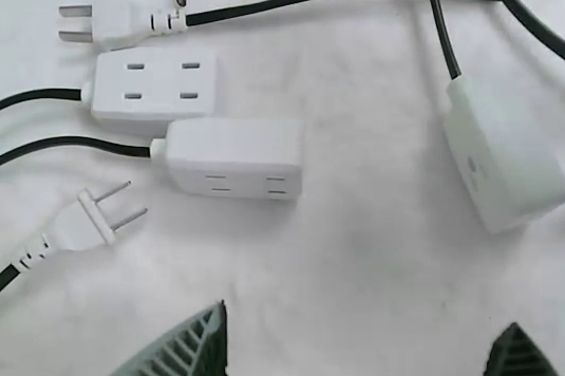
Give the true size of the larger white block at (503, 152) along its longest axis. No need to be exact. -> 5 cm.
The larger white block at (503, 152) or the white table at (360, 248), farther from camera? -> The white table.
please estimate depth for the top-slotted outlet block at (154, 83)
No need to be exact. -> 17 cm.
